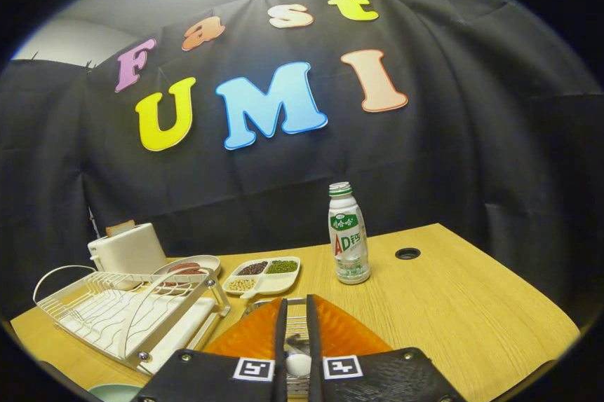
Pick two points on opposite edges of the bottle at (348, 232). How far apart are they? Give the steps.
True size ≈ 6.1 cm
Edges: (329, 236), (366, 230)
Size in pixels = √((366 − 329)² + (236 − 230)²) = 37 px
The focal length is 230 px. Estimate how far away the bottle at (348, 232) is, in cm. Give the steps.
Distance from the camera = focal length × true size ÷ size in pixels = 230 × 6.1 ÷ 37 = 37.9 cm
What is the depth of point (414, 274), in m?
0.353
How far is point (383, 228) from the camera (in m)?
0.693
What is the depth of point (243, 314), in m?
0.330
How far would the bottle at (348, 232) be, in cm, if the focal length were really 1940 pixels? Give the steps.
Distance from the camera = focal length × true size ÷ size in pixels = 1940 × 6.1 ÷ 37 = 319.8 cm
